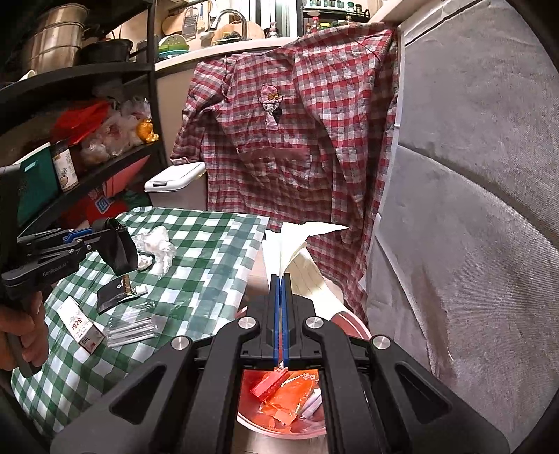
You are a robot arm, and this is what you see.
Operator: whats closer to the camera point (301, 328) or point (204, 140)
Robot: point (301, 328)
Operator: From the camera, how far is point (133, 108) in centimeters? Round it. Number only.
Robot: 69
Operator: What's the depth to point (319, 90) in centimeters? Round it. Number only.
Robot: 42
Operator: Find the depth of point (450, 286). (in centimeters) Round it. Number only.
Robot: 17
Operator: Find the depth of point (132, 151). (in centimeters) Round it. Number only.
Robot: 66
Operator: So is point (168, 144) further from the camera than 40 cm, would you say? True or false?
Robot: True.
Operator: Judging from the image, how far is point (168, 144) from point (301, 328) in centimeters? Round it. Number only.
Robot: 98
